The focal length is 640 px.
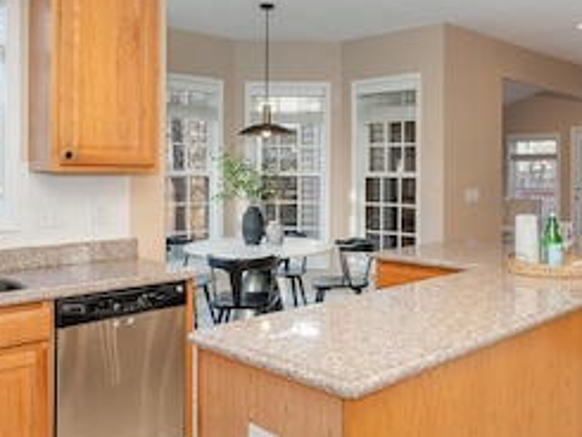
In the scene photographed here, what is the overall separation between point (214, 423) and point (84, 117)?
181 centimetres

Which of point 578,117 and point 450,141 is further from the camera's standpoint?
point 578,117

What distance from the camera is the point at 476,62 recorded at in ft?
19.2

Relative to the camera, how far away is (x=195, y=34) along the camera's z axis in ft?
20.9

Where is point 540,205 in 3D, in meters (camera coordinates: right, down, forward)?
(4.12, -0.23, 10.08)

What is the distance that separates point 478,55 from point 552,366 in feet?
14.1

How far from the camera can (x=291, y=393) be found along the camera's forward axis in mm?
1671

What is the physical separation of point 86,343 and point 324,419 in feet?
5.20

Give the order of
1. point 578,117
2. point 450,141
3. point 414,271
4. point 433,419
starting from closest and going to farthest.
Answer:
point 433,419
point 414,271
point 450,141
point 578,117

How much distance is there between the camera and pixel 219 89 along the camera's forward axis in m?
6.60

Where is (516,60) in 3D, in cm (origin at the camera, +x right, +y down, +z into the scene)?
(238, -166, 635)

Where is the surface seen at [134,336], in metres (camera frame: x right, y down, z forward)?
(-0.67, 0.51, 3.00)

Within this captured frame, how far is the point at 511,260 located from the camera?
114 inches

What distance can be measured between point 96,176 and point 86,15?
83cm

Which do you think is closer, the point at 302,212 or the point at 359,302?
the point at 359,302

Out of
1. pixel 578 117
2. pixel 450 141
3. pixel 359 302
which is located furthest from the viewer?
pixel 578 117

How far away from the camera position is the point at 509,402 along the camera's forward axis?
204 centimetres

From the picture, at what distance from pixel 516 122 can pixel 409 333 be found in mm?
9391

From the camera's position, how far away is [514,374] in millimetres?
2053

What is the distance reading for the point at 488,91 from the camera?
19.7 ft

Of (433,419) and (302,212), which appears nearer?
(433,419)

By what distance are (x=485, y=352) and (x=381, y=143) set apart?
4.57 meters

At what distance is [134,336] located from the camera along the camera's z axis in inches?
118
